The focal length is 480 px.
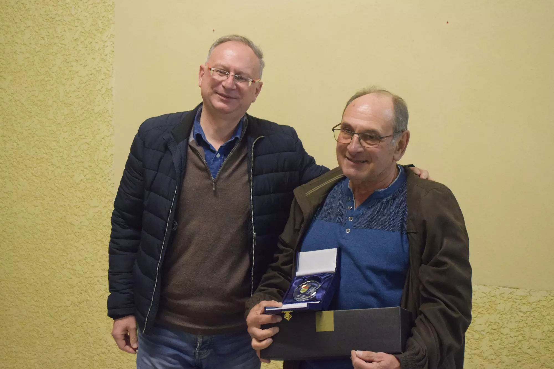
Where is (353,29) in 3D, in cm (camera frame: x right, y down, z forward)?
(31, -64, 198)

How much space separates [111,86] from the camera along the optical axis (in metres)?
2.39

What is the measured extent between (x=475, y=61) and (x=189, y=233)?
125 cm

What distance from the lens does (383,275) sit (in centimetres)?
120

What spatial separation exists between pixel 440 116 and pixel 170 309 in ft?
4.05

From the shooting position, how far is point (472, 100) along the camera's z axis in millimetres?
1853

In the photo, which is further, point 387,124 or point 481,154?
point 481,154

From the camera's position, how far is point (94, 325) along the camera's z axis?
2.51 m

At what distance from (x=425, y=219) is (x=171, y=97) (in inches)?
59.0

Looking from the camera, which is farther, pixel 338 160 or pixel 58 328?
pixel 58 328

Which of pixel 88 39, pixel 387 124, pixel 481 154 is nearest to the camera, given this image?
pixel 387 124

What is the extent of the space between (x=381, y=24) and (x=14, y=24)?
6.22ft

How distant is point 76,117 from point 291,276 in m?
1.62

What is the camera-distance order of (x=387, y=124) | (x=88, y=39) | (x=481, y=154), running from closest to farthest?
(x=387, y=124) < (x=481, y=154) < (x=88, y=39)

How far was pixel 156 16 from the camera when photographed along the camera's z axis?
2289 millimetres

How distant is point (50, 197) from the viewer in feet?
8.30

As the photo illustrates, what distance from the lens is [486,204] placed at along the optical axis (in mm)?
1862

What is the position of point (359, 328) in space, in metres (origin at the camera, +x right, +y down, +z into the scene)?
(0.19, 0.34, 1.13)

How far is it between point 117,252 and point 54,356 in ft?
4.53

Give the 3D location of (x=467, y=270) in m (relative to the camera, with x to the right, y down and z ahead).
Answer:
(0.45, 0.20, 1.15)

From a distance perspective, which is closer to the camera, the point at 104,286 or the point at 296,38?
the point at 296,38

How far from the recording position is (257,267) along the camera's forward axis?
1.51 metres

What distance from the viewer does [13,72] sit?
255 cm
